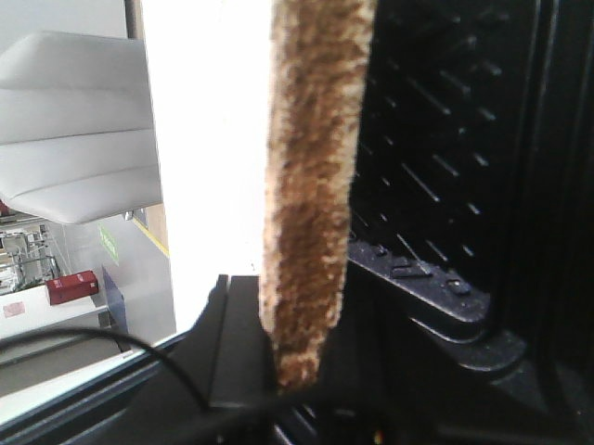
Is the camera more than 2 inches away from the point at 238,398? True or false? true
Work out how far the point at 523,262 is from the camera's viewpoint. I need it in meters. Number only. 0.110
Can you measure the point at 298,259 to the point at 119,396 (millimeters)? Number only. 127
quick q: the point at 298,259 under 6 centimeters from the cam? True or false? false
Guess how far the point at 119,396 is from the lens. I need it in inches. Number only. 6.7
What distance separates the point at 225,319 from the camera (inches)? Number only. 3.7
